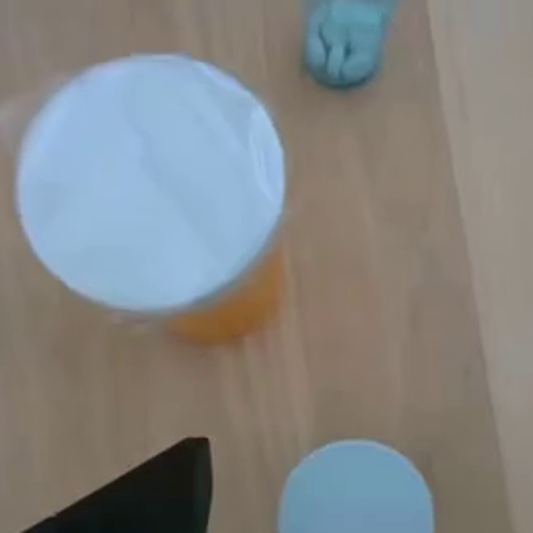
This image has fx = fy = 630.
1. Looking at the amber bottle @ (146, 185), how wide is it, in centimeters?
4.4 cm
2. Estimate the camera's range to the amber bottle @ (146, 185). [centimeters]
10.2 cm
